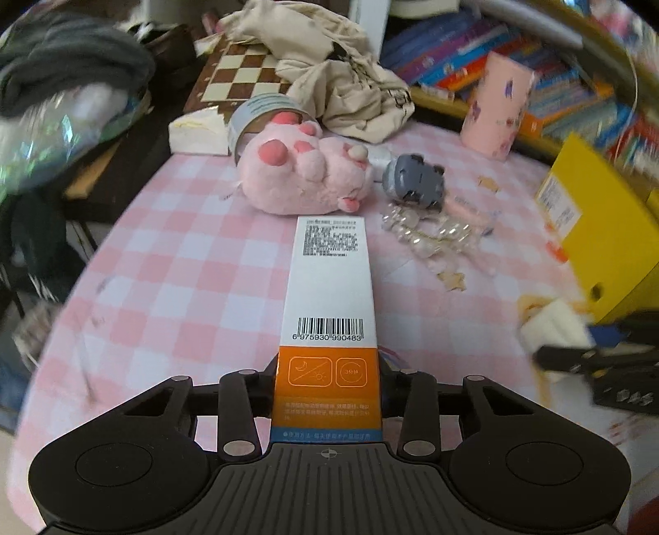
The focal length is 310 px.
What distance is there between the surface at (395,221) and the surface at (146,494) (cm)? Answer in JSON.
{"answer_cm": 24.3}
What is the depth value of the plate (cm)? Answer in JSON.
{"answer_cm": null}
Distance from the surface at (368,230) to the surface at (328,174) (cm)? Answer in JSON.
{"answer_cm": 6.1}
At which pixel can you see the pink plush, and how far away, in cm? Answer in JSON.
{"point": [303, 175], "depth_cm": 21.0}
